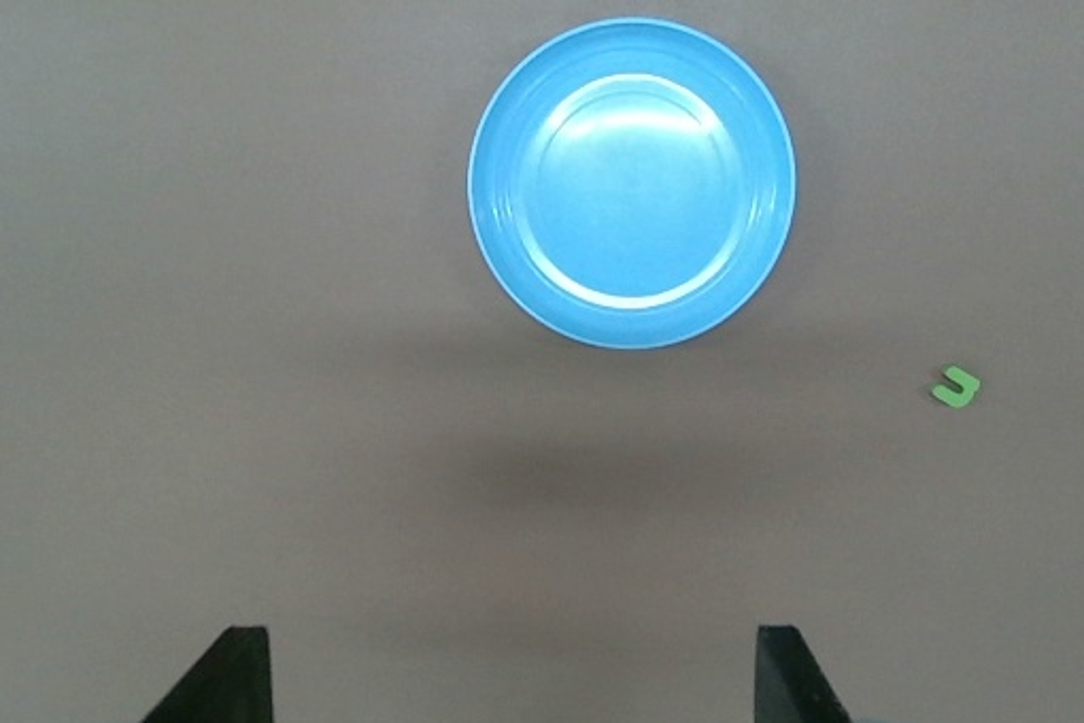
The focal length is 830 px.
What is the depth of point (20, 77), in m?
0.530
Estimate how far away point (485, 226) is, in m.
0.510
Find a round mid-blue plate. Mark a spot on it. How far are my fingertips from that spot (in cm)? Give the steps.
Where the fingertips would meet: at (516, 644), depth ≈ 16.4 cm
Round mid-blue plate: at (634, 175), depth ≈ 51.3 cm
Ahead = object depth − fingertip depth = 51.3 − 16.4 = 34.9 cm
Right of the fingertips ≈ 5.2 cm
Down from the fingertips ≈ -16.0 cm
Distance = √(ahead² + right² + down²) = √(34.9² + 5.2² + (-16.0)²) = 38.7 cm
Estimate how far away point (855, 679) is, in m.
0.575
